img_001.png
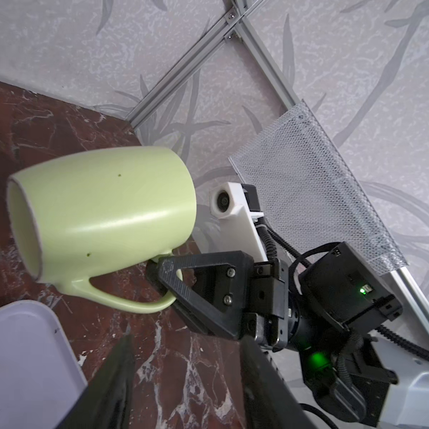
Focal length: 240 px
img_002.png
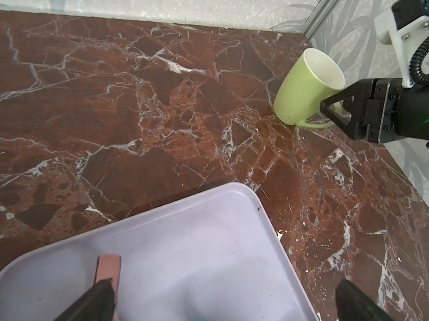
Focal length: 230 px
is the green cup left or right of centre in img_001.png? left
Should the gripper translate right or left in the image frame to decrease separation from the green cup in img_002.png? right
